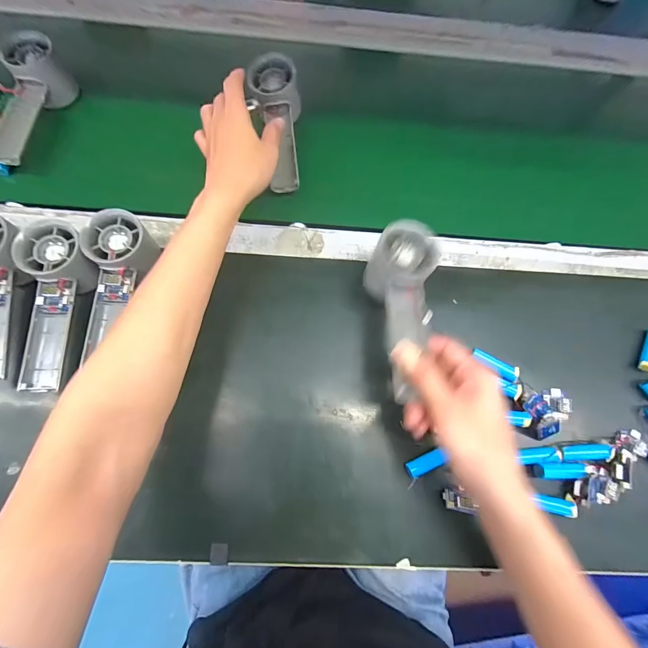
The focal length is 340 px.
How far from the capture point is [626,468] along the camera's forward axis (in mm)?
326

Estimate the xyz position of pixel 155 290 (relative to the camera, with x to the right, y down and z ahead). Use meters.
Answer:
(-0.130, -0.026, 0.262)

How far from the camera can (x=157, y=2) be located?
500 millimetres

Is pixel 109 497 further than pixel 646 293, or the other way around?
pixel 646 293

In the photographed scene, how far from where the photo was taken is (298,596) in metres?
0.385

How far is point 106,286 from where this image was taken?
335 mm

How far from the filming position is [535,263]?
401mm

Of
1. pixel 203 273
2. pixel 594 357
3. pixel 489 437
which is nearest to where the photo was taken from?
pixel 489 437

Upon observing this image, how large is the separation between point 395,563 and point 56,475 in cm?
27.9

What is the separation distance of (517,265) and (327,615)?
1.487 ft

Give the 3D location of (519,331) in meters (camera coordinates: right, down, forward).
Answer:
(0.235, 0.009, 0.409)

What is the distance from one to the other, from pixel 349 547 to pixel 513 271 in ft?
1.130

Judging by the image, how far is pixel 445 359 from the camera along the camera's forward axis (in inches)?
11.54

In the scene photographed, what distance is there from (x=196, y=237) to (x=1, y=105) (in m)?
0.331

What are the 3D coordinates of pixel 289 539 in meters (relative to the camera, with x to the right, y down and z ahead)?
(-0.032, 0.201, 0.317)

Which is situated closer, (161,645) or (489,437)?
(489,437)

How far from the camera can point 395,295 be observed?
306 mm

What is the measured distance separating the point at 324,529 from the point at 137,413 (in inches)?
7.98

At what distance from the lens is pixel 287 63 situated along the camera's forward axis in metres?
0.390

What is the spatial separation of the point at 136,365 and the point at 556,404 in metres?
0.392

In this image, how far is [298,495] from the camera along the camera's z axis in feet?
1.087

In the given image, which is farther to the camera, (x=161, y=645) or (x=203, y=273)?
(x=161, y=645)

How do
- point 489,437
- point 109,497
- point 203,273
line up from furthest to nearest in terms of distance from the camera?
point 203,273 → point 489,437 → point 109,497
